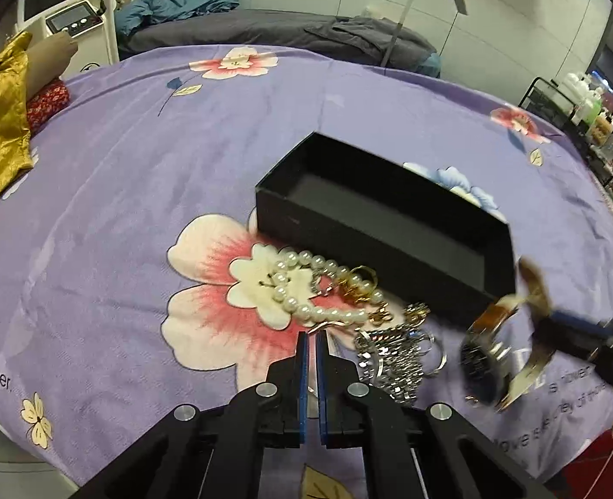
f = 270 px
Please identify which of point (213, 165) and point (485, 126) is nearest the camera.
I'd say point (213, 165).
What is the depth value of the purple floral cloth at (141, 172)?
Roughly 21.6 centimetres from the viewpoint.
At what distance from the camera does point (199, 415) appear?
Close to 6.5 centimetres.
